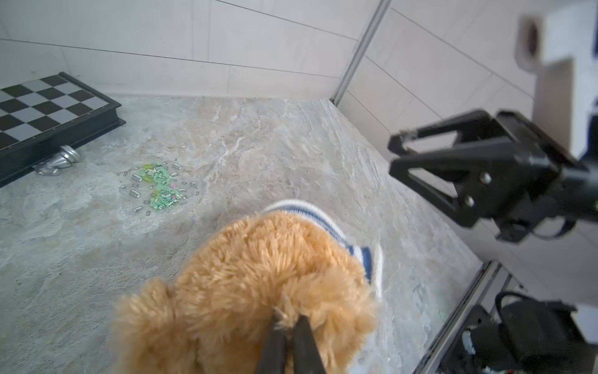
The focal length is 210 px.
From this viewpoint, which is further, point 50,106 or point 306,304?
point 50,106

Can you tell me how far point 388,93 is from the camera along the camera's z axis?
0.716 meters

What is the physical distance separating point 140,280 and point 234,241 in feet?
0.821

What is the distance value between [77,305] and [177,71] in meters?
0.493

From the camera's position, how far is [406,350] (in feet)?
1.147

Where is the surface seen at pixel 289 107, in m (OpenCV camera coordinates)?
(0.002, -0.282, 0.690)

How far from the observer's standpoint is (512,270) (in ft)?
1.859

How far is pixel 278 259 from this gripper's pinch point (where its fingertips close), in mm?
25

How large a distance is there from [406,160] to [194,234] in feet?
1.026

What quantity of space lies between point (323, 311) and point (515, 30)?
2.475 feet

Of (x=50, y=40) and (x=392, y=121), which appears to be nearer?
(x=50, y=40)

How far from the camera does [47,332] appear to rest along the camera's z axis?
0.735 ft

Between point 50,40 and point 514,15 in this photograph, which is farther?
point 514,15

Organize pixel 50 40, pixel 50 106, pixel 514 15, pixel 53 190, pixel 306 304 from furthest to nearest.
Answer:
pixel 514 15, pixel 50 40, pixel 50 106, pixel 53 190, pixel 306 304

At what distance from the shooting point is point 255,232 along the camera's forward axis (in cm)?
11.6

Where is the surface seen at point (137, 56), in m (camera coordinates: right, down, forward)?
(-0.330, -0.292, 0.457)

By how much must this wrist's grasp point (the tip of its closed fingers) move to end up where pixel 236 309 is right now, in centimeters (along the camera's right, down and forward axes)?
(-2.2, -0.6, -0.3)

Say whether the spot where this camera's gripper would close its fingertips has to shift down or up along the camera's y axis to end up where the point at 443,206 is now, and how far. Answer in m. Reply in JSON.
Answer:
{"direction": "up", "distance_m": 0.045}

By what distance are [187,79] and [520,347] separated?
816mm

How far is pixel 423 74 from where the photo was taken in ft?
2.064

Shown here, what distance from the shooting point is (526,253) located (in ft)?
1.765

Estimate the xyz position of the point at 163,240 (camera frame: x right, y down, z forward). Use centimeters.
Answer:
(-19.0, 5.8, 31.8)

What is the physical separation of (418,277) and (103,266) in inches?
22.02

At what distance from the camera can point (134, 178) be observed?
0.354m

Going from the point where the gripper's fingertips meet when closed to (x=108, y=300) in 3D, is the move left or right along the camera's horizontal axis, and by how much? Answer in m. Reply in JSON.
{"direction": "left", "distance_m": 0.221}

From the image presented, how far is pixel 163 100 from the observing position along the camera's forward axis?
0.501 metres

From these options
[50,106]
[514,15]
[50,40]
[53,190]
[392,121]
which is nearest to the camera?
[53,190]
